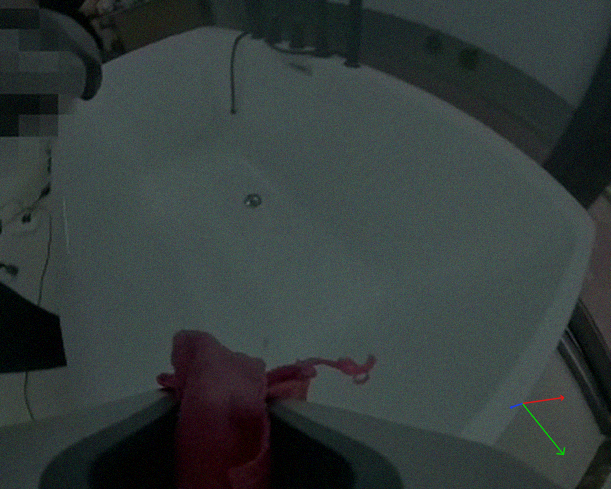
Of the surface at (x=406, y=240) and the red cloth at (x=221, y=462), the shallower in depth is the red cloth at (x=221, y=462).
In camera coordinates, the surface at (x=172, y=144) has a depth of 945 mm.
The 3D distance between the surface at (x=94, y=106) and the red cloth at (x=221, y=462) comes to 1189 mm.
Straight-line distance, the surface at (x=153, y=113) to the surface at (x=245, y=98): 395 mm.
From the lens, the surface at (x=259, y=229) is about 781 mm away.
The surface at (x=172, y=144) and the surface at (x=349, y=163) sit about 749 mm from each other.
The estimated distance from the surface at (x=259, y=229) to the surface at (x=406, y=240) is 414 mm.
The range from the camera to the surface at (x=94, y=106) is 728 mm.
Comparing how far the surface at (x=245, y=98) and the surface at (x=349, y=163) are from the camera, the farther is the surface at (x=245, y=98).
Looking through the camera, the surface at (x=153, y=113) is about 861 mm away.
